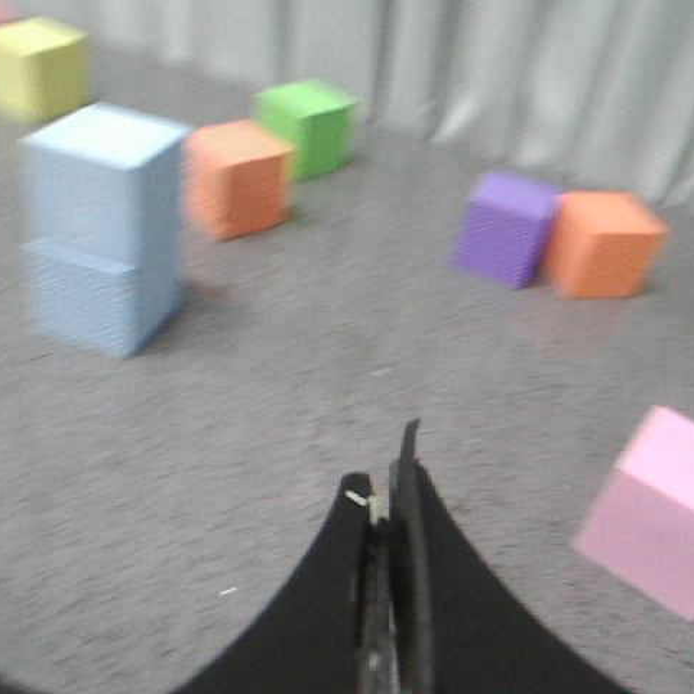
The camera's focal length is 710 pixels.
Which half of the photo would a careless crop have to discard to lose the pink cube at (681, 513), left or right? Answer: Right
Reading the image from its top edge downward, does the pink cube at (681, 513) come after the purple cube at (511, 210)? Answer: Yes
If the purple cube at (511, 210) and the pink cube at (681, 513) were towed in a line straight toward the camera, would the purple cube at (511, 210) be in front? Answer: No
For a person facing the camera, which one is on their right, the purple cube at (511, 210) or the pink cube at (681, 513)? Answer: The purple cube
